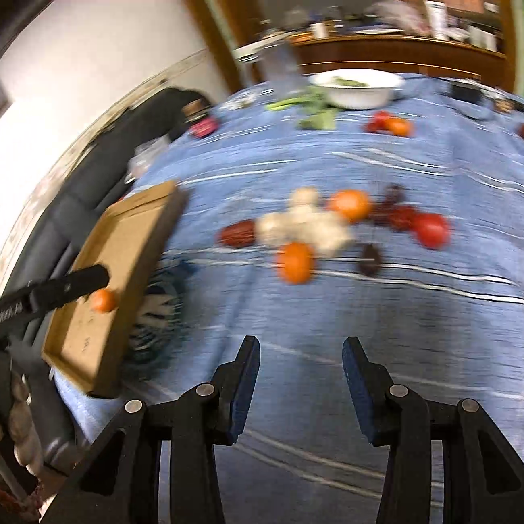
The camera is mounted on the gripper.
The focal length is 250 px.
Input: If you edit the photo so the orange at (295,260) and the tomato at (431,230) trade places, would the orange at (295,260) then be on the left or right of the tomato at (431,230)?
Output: Right
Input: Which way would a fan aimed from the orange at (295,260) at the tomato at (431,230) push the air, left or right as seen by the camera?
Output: Right
